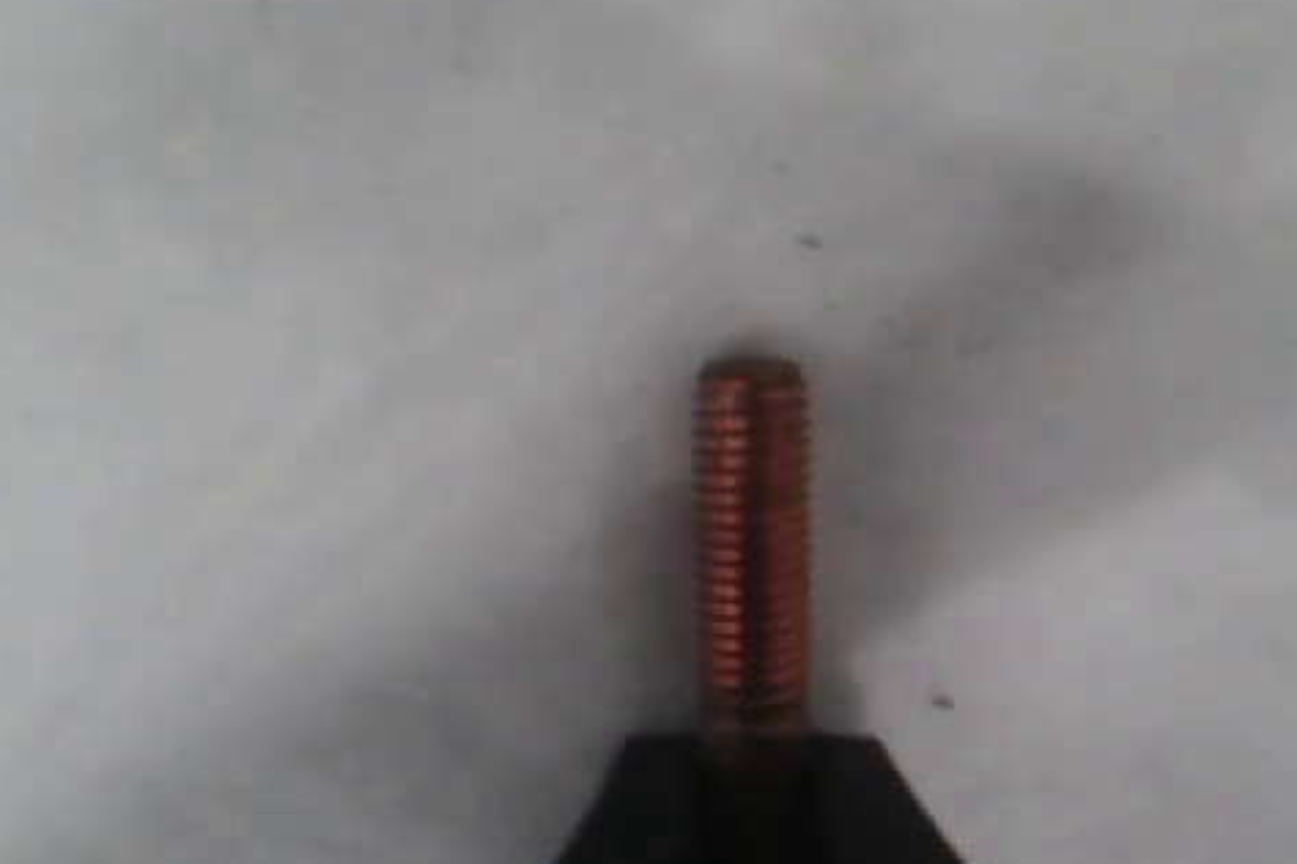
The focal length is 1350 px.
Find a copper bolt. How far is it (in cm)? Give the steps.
Position in the image: (755, 549)
Endpoints: (754, 357), (754, 733)
Size in pixels = 733 - 357 = 376 px
True size ≈ 3.1 cm
Depth = focal length * true size / size in pixels = 1350 * 3.1 / 376 = 11.1 cm
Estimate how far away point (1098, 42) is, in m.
0.115
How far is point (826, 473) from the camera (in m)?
0.122
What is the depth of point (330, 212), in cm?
10.7
